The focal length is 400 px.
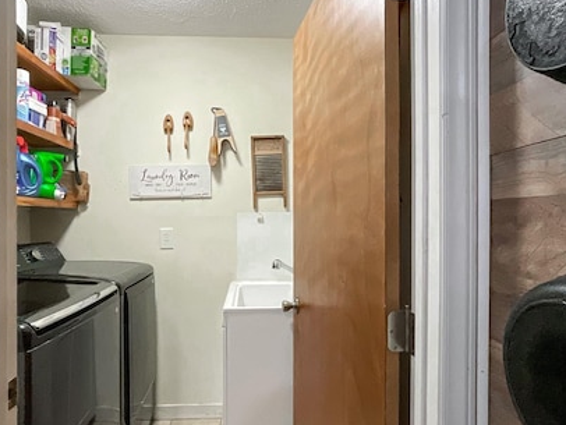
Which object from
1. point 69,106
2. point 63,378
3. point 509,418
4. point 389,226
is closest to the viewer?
point 509,418

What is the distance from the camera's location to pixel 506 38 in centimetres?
69

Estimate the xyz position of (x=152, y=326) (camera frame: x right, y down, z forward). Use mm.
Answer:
(-814, 713, 2414)

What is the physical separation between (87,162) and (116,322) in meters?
1.27

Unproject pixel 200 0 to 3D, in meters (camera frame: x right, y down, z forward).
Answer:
(-0.45, -1.13, 2.15)

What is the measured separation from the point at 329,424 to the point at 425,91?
100cm

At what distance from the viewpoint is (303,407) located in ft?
4.97

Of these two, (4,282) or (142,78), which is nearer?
(4,282)

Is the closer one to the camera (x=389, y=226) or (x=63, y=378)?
(x=389, y=226)

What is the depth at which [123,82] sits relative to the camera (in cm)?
254

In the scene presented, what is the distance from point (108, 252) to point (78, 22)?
1.40 metres

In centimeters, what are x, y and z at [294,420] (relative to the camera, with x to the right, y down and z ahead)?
(5, 88, 165)

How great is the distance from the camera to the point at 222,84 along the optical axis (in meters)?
2.60

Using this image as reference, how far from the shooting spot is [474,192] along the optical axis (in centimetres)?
74

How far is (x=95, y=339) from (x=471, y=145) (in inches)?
53.5

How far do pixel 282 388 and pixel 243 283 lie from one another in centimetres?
84

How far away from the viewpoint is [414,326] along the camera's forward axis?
2.76ft

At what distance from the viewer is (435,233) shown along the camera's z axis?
0.76m

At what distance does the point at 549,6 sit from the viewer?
56 cm

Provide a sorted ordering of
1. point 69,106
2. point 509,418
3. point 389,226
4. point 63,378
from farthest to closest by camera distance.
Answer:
point 69,106 > point 63,378 > point 389,226 > point 509,418

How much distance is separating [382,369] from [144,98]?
228 cm

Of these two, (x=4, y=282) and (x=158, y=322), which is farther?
(x=158, y=322)

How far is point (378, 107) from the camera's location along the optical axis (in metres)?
0.92
